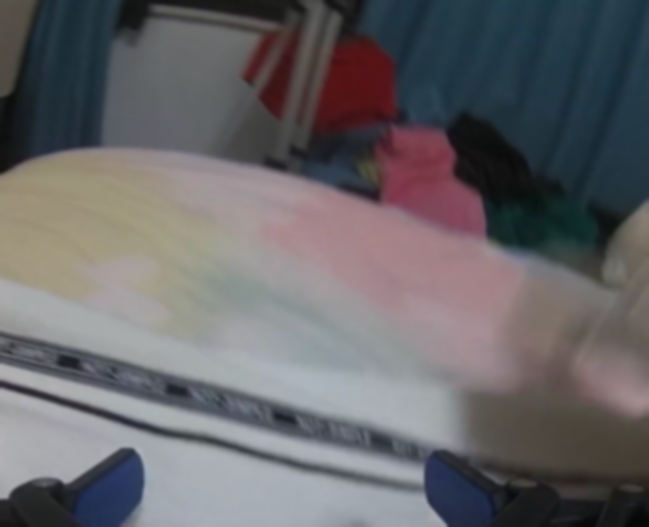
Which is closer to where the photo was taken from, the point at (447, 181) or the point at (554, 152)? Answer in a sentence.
The point at (447, 181) is nearer the lens.
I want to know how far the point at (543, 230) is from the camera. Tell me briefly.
Close to 118 centimetres.
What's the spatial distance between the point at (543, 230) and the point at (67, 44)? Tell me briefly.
Just about 162 centimetres.
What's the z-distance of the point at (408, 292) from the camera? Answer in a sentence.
It's roughly 48 centimetres from the lens.
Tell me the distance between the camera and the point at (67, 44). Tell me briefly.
144 centimetres, roughly.
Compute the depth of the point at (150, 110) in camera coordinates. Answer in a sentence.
I'd estimate 164 centimetres.
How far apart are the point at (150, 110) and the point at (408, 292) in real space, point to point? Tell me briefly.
Somewhere around 147 centimetres.
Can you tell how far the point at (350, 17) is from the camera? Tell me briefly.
146 centimetres.
